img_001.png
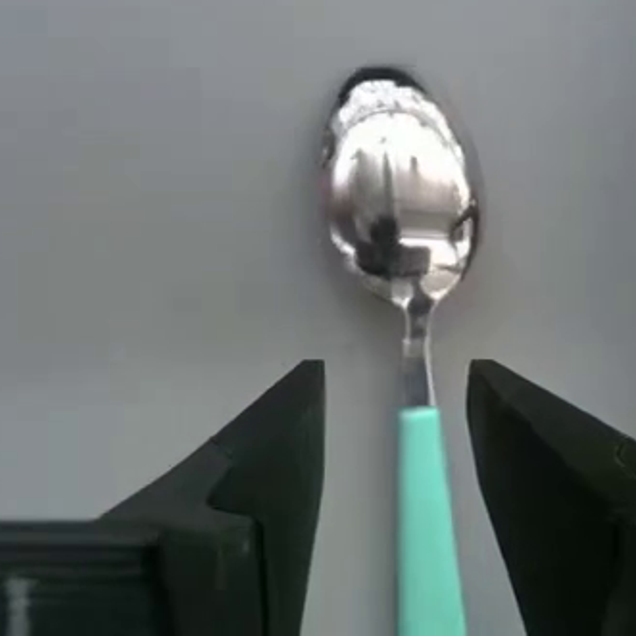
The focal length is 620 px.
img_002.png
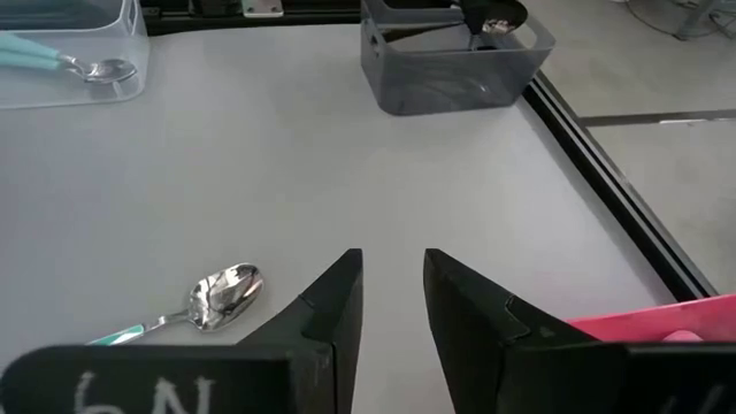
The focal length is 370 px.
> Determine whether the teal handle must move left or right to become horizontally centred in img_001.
left
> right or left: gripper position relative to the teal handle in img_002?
right
